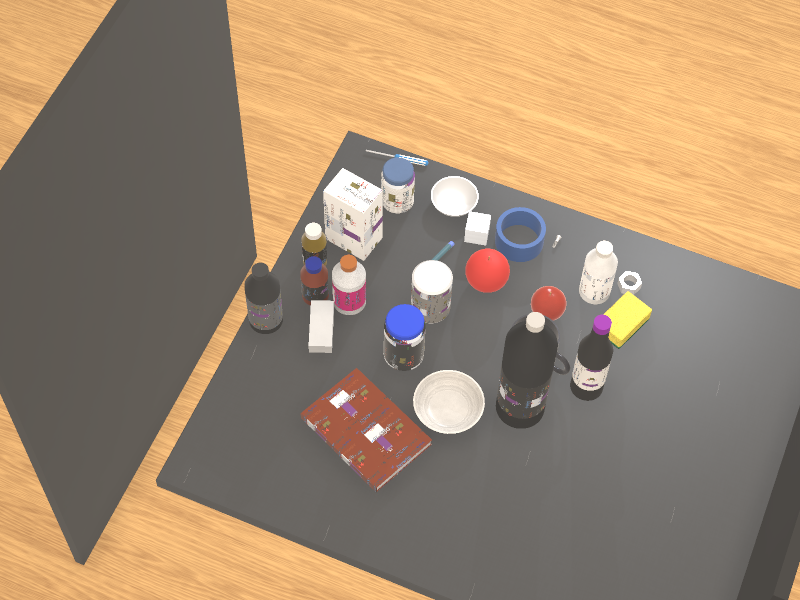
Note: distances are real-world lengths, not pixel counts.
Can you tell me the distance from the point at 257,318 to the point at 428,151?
1.180 metres

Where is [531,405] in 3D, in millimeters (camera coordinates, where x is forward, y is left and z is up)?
(2684, -228, -183)

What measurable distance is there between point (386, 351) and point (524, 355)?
32.7 cm

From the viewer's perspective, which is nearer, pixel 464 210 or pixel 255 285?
pixel 255 285

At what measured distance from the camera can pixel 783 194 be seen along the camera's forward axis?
3813mm

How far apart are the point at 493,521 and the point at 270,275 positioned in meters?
0.581

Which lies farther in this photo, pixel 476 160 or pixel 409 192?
pixel 476 160

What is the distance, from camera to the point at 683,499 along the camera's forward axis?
2.694 metres

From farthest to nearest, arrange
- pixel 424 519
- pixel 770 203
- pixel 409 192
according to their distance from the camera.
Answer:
pixel 770 203 > pixel 409 192 > pixel 424 519

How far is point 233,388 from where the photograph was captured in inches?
109.92

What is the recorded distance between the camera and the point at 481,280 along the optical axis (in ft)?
9.347

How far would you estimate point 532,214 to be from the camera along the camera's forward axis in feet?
9.638

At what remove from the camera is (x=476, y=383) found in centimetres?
277.3

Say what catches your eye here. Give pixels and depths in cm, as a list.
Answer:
- bottle [263, 300]: 274.7 cm
- bowl [454, 196]: 300.9 cm

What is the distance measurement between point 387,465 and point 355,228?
453mm

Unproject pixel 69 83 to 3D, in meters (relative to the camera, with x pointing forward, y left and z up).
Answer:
(2.432, 0.518, 0.340)

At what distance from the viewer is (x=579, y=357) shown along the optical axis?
8.827 feet

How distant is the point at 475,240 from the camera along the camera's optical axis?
2.949m
